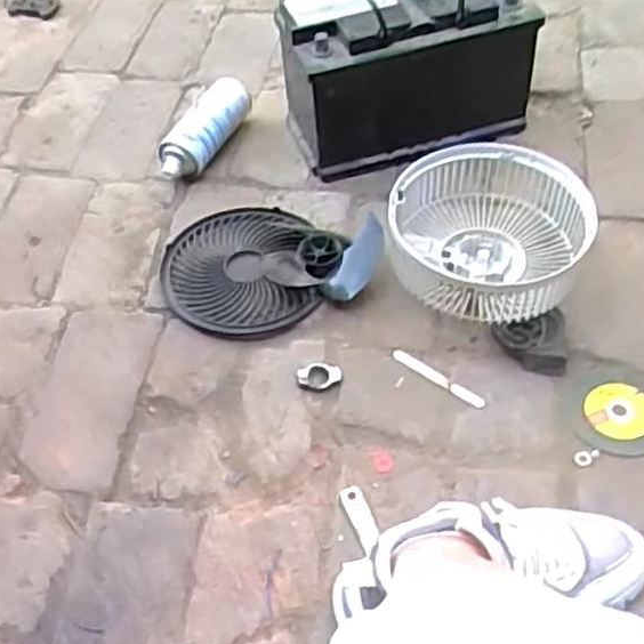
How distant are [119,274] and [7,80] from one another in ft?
1.657

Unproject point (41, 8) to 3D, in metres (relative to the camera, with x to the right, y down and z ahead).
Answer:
(-0.483, -0.540, 1.390)

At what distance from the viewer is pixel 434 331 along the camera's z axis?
2.985ft

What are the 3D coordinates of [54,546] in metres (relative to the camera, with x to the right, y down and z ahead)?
(-0.263, 0.221, 0.794)

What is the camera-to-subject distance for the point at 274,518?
2.632ft

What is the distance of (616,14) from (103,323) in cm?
85.4

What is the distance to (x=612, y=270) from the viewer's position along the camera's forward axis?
95.3 centimetres

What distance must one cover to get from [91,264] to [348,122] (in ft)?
1.207

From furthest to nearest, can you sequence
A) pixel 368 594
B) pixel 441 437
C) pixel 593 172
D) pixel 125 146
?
pixel 125 146
pixel 593 172
pixel 441 437
pixel 368 594

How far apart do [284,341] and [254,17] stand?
2.000 feet

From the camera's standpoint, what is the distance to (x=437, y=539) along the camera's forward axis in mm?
677

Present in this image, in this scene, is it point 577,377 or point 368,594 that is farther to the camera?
point 577,377

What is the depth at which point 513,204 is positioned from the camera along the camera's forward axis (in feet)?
3.153

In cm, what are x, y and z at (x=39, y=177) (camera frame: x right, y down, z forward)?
(-39.7, -20.3, 113.4)

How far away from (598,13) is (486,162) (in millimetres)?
439

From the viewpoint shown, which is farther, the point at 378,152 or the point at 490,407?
the point at 378,152

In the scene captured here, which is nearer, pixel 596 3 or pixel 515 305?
pixel 515 305

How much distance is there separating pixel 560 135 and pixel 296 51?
0.360 metres

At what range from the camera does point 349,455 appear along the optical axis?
2.733 ft

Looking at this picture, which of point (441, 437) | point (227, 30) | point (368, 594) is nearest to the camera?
point (368, 594)

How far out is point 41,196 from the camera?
110.8cm

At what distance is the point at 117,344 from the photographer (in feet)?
3.083

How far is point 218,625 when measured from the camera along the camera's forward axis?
2.421ft
